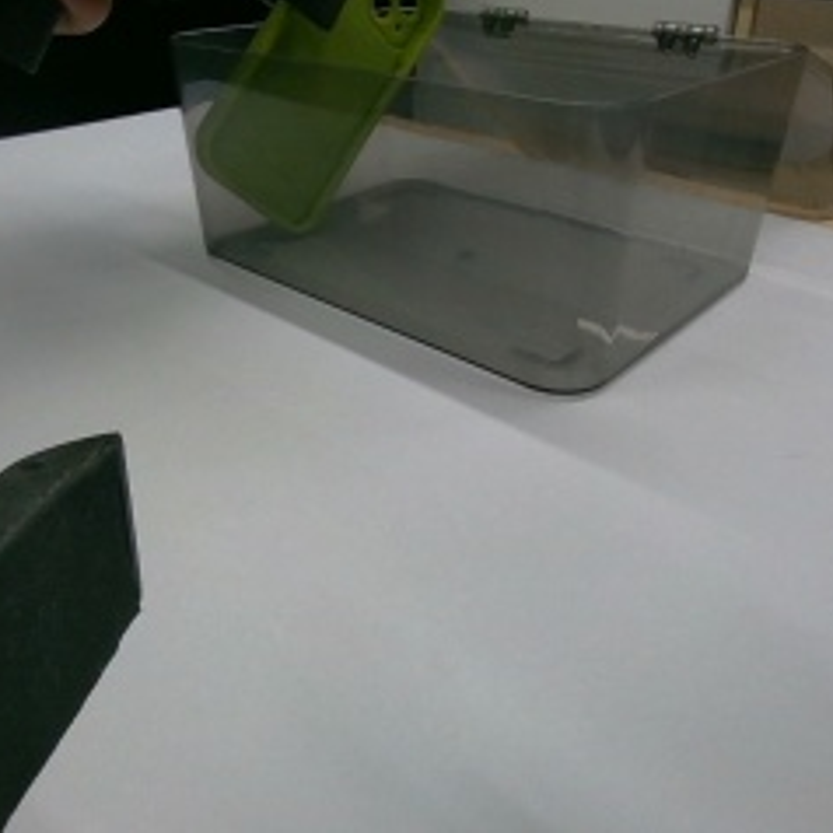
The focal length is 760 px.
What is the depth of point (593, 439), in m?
0.245
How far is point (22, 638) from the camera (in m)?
0.069
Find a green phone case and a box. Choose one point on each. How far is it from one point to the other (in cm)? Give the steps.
Green phone case: at (316, 78), depth ≈ 27.4 cm
Box: at (530, 229), depth ≈ 24.3 cm
Difference in the image plane ≈ 9.5 cm
Depth difference = 27.4 - 24.3 = 3.1 cm
Straight-line distance = √(difference in the image plane² + depth difference²) = √(9.5² + 3.1²) = 10.0 cm
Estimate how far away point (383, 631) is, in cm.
18.0
